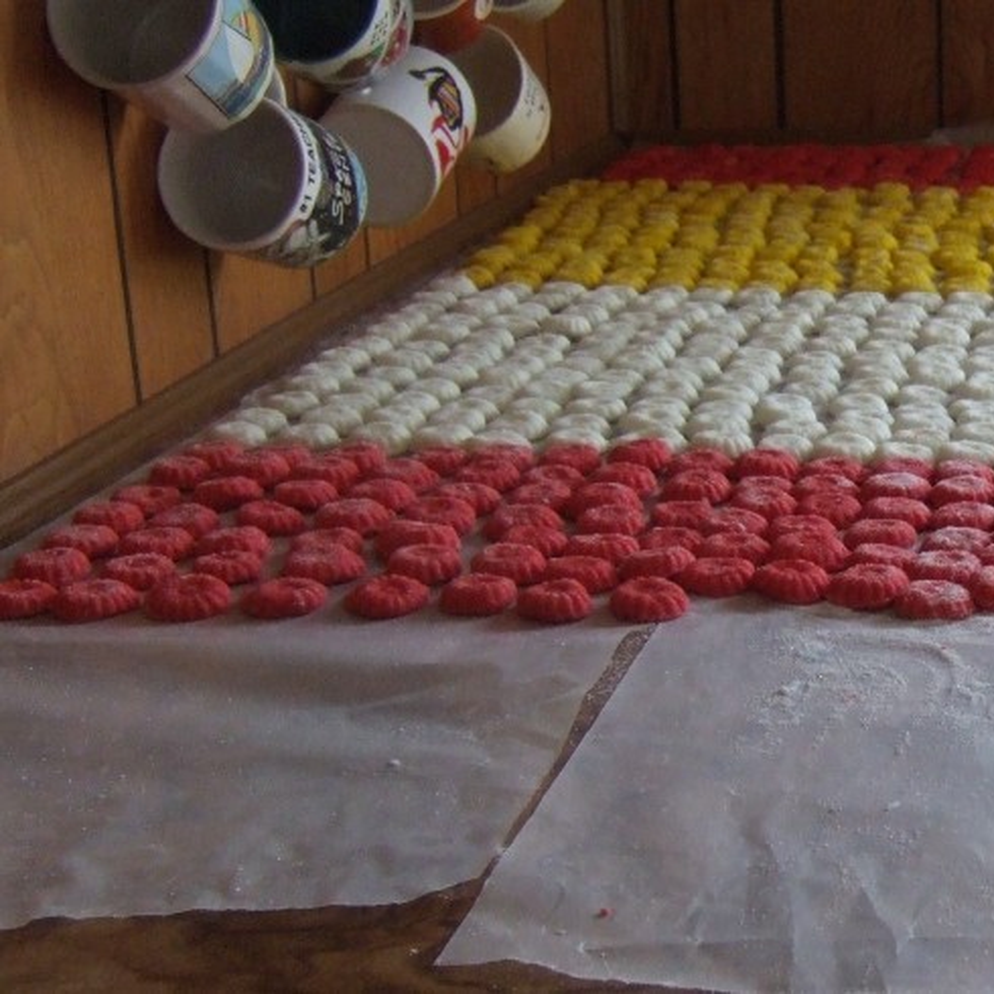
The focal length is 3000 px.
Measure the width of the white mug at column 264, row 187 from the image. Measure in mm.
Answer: roughly 94mm
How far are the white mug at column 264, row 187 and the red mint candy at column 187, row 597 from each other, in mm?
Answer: Looks like 267mm.
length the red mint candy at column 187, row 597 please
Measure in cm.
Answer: Estimated 3.3cm.
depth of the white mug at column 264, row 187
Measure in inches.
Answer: Roughly 53.1in from the viewpoint.
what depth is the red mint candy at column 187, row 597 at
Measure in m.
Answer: Its depth is about 1.149m.
